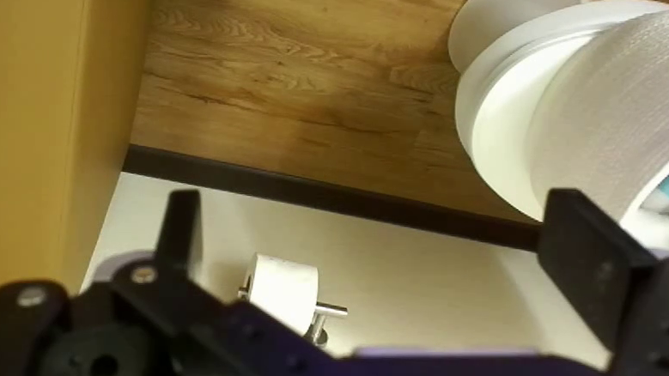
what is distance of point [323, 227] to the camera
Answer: About 54.7 in
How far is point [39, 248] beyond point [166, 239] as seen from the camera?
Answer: About 22.6 in
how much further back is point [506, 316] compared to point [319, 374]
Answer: About 49.8 in
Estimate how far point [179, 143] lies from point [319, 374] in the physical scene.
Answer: About 54.8 in
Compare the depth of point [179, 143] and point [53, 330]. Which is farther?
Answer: Point [179, 143]
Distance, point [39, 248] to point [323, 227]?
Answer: About 29.8 in
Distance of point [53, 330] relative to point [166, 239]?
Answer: About 1.4 in
